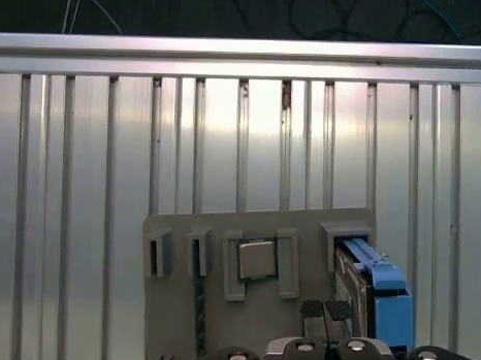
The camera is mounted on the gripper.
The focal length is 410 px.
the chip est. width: 32mm
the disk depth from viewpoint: 213mm
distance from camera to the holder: 362mm
